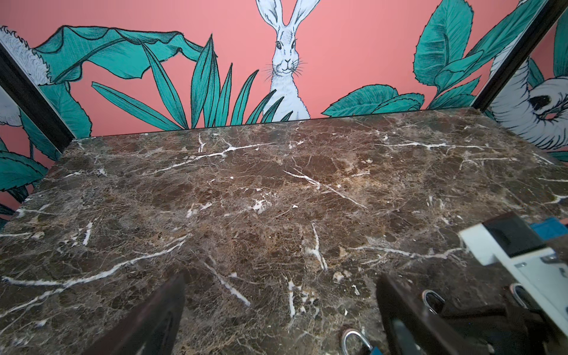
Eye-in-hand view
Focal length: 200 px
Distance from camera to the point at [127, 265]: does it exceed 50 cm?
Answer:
Nope.
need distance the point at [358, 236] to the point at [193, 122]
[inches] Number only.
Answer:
18.2
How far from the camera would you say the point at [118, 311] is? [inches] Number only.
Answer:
9.6
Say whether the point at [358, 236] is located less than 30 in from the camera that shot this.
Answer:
Yep.
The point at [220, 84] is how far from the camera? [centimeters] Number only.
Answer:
48.0
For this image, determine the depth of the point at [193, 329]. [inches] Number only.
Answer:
9.2
